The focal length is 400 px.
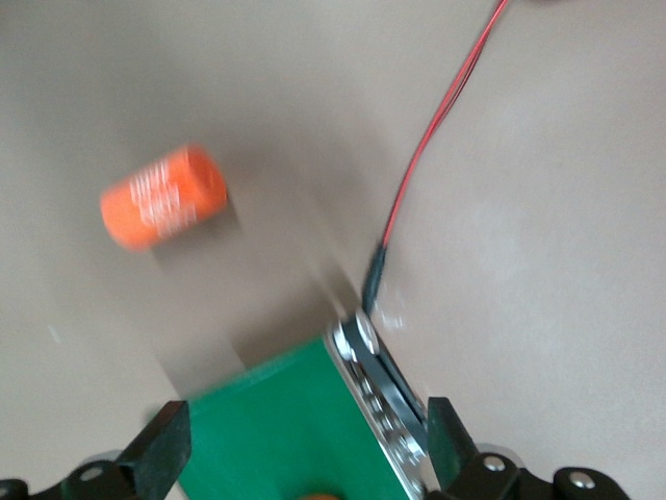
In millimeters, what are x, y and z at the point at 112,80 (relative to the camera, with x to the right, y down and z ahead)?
(-179, -139, 320)

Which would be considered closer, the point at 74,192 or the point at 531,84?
the point at 531,84

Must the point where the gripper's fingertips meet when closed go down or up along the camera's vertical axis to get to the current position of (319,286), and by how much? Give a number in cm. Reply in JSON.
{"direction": "up", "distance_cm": 3.6}

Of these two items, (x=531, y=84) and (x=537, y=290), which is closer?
(x=531, y=84)

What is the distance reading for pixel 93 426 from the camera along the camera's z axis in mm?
385

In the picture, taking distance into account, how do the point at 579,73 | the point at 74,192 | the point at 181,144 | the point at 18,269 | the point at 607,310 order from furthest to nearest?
the point at 18,269 > the point at 74,192 > the point at 181,144 > the point at 607,310 > the point at 579,73

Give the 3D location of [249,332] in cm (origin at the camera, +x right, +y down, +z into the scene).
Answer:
(-7.3, 6.6, 34.0)

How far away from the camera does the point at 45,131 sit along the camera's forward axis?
33.7cm

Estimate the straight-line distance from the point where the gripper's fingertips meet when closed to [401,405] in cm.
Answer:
13.0

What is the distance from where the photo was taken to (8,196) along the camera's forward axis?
355 mm

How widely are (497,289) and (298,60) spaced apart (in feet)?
0.736

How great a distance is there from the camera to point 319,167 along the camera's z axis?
30.6 cm

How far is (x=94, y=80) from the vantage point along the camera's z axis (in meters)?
0.323

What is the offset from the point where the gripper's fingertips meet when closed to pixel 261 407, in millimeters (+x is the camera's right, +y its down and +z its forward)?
(-41, 43, 111)

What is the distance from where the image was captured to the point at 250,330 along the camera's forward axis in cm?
34.0

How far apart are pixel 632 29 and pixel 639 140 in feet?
0.229

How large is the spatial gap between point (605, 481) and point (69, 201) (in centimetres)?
40.0

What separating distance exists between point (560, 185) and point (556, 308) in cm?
9.0

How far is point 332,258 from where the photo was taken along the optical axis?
317 millimetres

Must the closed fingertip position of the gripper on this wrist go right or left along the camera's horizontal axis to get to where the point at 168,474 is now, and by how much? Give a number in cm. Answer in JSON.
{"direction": "left", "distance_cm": 4.4}

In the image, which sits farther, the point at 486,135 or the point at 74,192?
the point at 74,192

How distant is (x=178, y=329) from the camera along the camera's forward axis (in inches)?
13.82

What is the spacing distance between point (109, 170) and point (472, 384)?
344 millimetres

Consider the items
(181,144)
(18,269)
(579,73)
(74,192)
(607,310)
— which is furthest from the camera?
(18,269)

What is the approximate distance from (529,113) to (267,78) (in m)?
0.189

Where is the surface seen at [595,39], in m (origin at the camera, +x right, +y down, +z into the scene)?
(0.170, -0.141, 0.262)

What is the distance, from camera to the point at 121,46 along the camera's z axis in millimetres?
314
